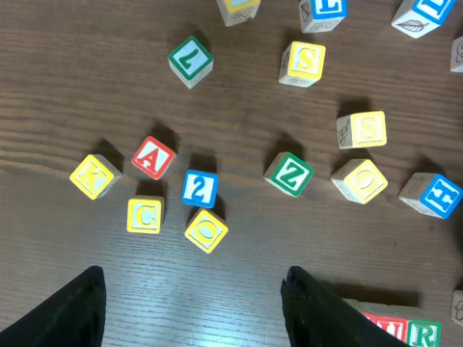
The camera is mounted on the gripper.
**Question:** Looking from the camera, on which side of the yellow-faced cube near (206,227) would you fail to find the green-edged cube near (288,174), right or left?
**Answer:** Left.

**Question:** To give the green-edged cube near (288,174) more sideways clearance from the yellow-faced cube near (206,227), which way should the green-edged cube near (288,174) be slid in the image, left or right?
**Answer:** Right.

